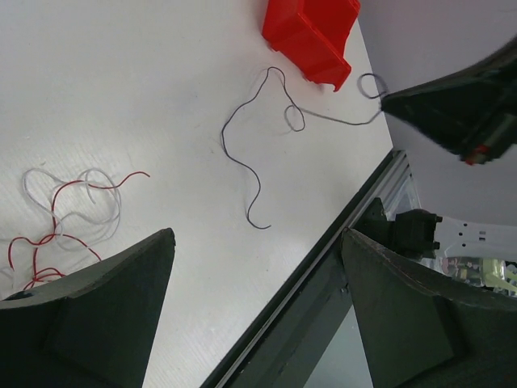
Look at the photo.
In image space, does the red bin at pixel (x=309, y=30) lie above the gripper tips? Yes
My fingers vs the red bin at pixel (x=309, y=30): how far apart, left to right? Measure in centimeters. Right 7 centimeters
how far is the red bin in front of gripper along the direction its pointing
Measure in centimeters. 37 centimeters
